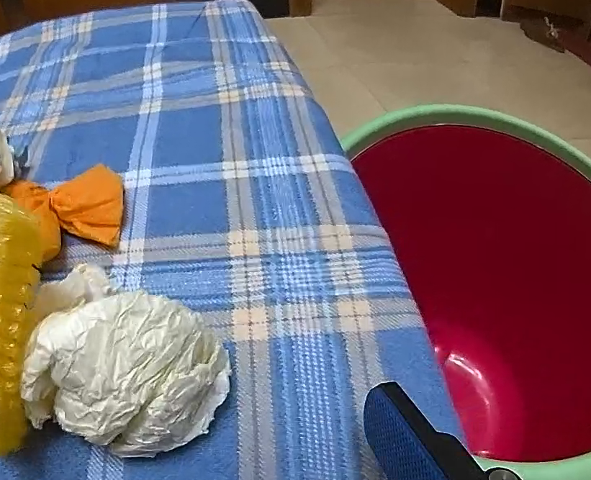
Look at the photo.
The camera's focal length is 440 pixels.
Operator: Guess how far pixel column 81, row 319 is from the lens.
(A) 31.6 centimeters (B) 5.9 centimeters (C) 10.3 centimeters (D) 18.1 centimeters
Robot: C
Operator: How far away does pixel column 396, row 227 sit from the point where this was shot?
(A) 19.8 centimeters (B) 11.5 centimeters (C) 33.9 centimeters
Robot: C
Operator: Along the viewing direction, how far away is pixel column 505, row 373?
(A) 38.0 centimeters (B) 22.0 centimeters
Robot: A
Operator: Find the depth of pixel column 426, row 435.
(A) 8.9 centimeters (B) 17.2 centimeters (C) 33.2 centimeters (D) 4.6 centimeters
Robot: A
Operator: How far is pixel column 238, row 4 from where the picture was taken?
(A) 36.7 centimeters (B) 75.2 centimeters
Robot: A
